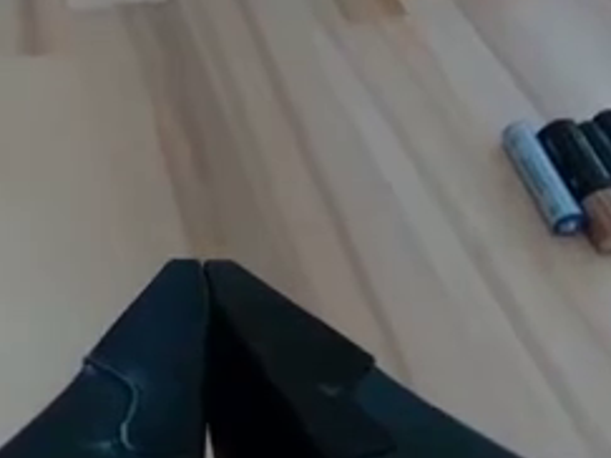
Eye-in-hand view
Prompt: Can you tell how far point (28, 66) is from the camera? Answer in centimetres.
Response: Point (28, 66) sits about 29.8 centimetres away.

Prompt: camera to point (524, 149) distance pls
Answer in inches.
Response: Depth: 11.8 inches.

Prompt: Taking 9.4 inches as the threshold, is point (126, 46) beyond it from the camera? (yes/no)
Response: Yes

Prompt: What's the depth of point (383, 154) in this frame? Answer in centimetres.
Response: The camera is 29.8 centimetres from point (383, 154).

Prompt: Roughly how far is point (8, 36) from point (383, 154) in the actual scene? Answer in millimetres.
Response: My estimate is 151 millimetres.

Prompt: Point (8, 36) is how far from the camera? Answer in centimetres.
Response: Estimated at 30.6 centimetres.

